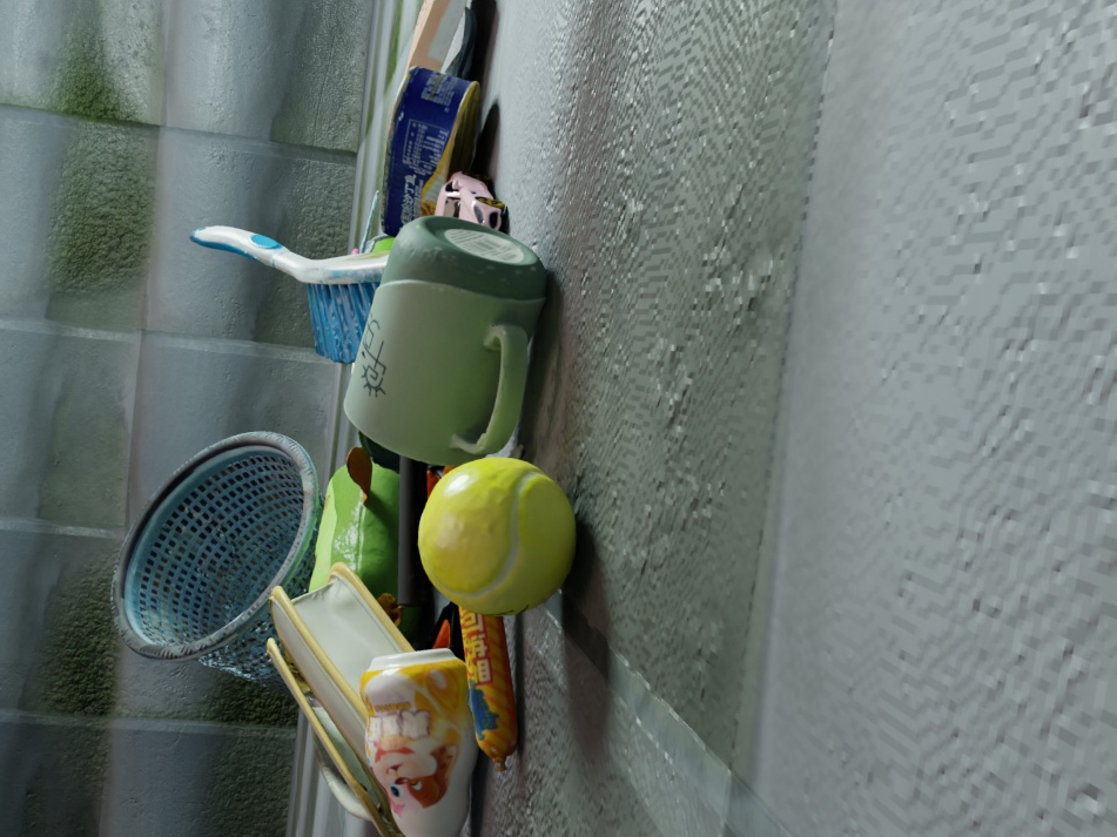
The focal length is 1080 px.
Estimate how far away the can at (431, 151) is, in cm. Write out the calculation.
Opposite edges: (430, 69), (392, 236)
Actual span ≈ 12.6 cm
Apparent span = √((430 - 392)² + (236 - 69)²) = 171 px
Depth = focal length × actual span / apparent span = 1080 × 12.6 / 171 = 79.6 cm
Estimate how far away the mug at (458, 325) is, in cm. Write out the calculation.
Opposite edges: (488, 227), (413, 459)
Actual span ≈ 12.2 cm
Apparent span = √((488 - 413)² + (459 - 227)²) = 244 px
Depth = focal length × actual span / apparent span = 1080 × 12.2 / 244 = 54.0 cm
